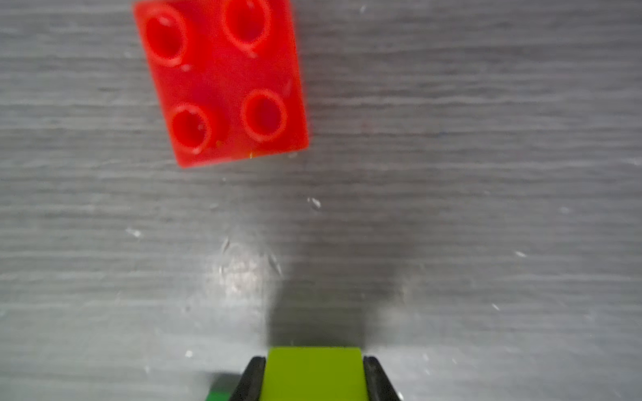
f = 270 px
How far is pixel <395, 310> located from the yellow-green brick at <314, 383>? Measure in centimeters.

About 3.7 centimeters

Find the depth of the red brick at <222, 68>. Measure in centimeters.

About 5.9 centimeters

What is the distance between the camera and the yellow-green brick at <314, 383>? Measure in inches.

About 3.0 inches

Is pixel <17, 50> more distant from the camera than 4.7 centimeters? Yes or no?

Yes

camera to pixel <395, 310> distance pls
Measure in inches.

About 3.8 inches

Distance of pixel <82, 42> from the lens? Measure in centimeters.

About 7.8 centimeters

